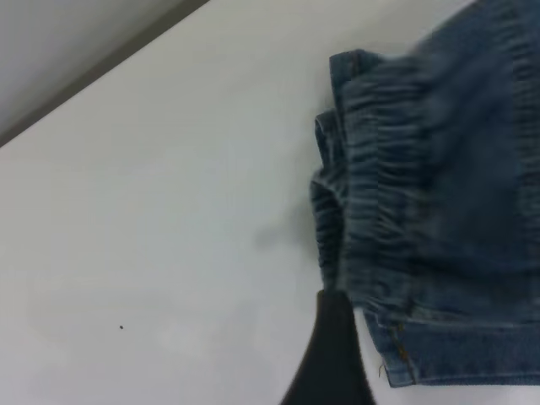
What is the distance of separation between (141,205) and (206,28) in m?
0.121

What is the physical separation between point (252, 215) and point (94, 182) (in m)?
0.113

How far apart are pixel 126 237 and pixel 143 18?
15.3 centimetres

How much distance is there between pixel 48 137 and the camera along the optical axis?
35.7 cm

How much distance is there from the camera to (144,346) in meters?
0.338

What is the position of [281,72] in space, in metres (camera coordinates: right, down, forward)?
(0.004, -0.083, 0.317)

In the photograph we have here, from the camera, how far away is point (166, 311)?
33.4 cm

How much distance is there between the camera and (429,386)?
11.48 inches

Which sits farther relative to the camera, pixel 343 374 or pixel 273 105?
pixel 273 105

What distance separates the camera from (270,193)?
316 millimetres

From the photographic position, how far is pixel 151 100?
1.116 ft

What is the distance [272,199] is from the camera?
31.6 centimetres

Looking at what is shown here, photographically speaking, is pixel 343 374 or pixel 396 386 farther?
pixel 396 386

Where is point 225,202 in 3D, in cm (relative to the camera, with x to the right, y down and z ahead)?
(-3.1, -0.4, 32.4)

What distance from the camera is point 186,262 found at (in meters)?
0.330

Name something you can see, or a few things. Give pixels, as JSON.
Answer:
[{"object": "ruched waistband", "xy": [380, 212]}]
